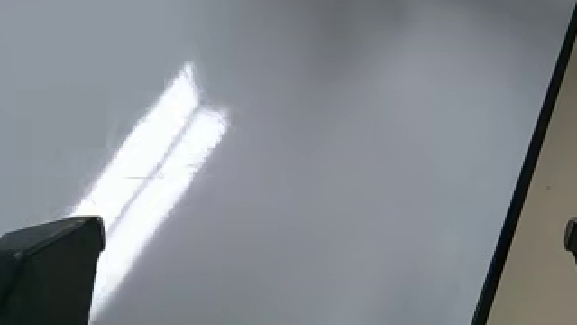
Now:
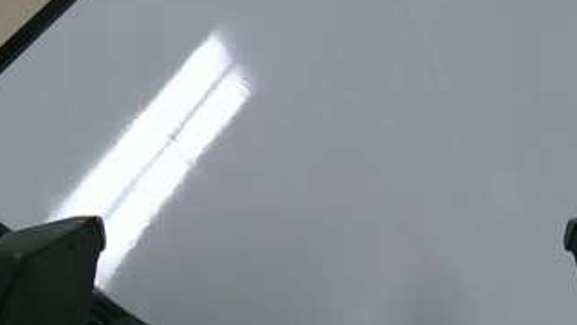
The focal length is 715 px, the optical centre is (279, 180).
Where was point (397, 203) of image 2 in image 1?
[258, 168]
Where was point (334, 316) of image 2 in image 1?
[187, 281]
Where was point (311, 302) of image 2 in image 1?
[163, 267]
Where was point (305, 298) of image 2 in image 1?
[157, 264]
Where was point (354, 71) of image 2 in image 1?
[217, 39]
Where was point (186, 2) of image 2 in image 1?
out of view
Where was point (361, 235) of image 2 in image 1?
[219, 201]
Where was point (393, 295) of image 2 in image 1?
[251, 259]
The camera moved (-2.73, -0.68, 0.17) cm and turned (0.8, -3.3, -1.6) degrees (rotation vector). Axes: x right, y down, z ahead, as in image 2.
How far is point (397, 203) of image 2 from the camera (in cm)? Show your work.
Same point in image 1: (258, 168)
Lens distortion: small
Corrected for the turn = (258, 168) rotated by (-0.8, 3.3, 1.6) degrees = (299, 178)
Shift in x = 299 - 397 = -98 px
Pixels from centre = 299 - 279 = 20 px
Depth = (focal length · move right - pixels from centre · move ahead) / shift = (715 · (-2.73) - 20 · 0.17) / (-98) = (-1951.95 - 3.4) / (-98) = -1955.35 / (-98) = 20.0 cm
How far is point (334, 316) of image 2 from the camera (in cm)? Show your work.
Same point in image 1: (187, 281)
Lens distortion: small
Corrected for the turn = (187, 281) rotated by (-0.8, 3.3, 1.6) degrees = (226, 289)
Shift in x = 226 - 334 = -108 px
Pixels from centre = 226 - 279 = -53 px
Depth = (focal length · move right - pixels from centre · move ahead) / shift = (715 · (-2.73) - (-53) · 0.17) / (-108) = (-1951.95 - (-9.01)) / (-108) = -1942.94 / (-108) = 18.0 cm
